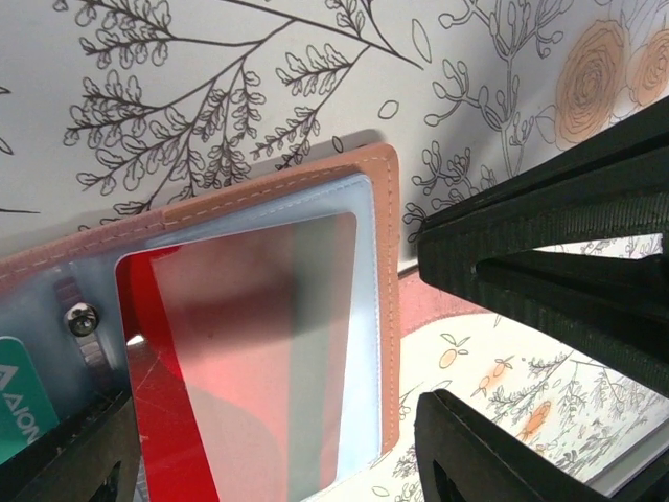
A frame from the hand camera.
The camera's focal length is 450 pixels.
- Should someone behind the camera, looking the same way, grab the red card @ [171, 418] with their left or right hand if they want to reach across their body?
- Right
- Which way should the red card @ [171, 418] slide to reach the nearer side edge of the photo, left or right?
- Left
